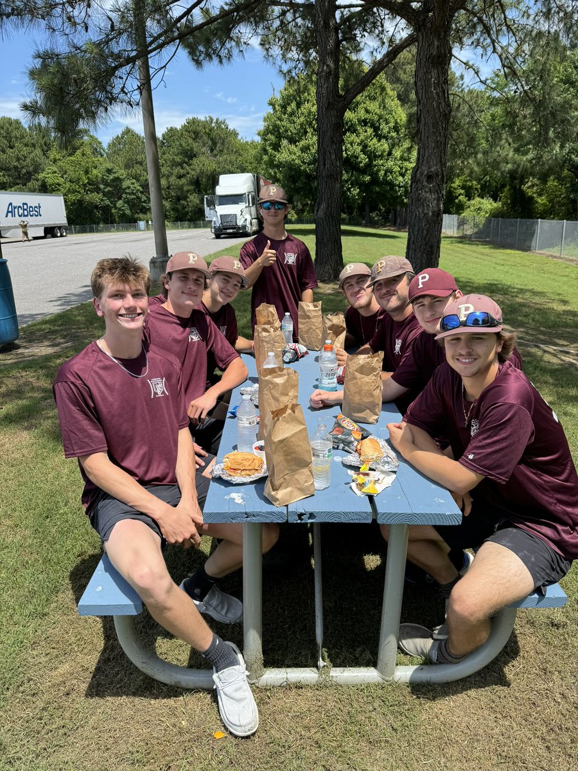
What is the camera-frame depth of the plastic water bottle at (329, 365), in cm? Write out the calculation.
Opposite edges: (328, 339), (328, 391)
Physical span across the line of sight ≈ 31.9 cm
Span in the image = 391 − 339 = 52 px
Focal length ≈ 520 px
Distance = focal length × physical span / span in the image = 520 × 31.9 / 52 = 319.0 cm
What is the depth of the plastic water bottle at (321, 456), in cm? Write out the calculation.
Opposite edges: (320, 422), (324, 489)
Physical span across the line of sight ≈ 27.5 cm
Span in the image = √((324 − 320)² + (489 − 422)²) = 67 px
Distance = focal length × physical span / span in the image = 520 × 27.5 / 67 = 213.4 cm
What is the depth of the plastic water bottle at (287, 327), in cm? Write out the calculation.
Opposite edges: (287, 311), (287, 343)
Physical span across the line of sight ≈ 26.8 cm
Span in the image = 343 − 311 = 32 px
Distance = focal length × physical span / span in the image = 520 × 26.8 / 32 = 435.5 cm
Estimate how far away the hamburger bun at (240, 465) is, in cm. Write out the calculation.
Opposite edges: (223, 462), (263, 466)
Physical span across the line of sight ≈ 17.2 cm
Span in the image = √((263 − 223)² + (466 − 462)²) = 40 px
Distance = focal length × physical span / span in the image = 520 × 17.2 / 40 = 223.6 cm
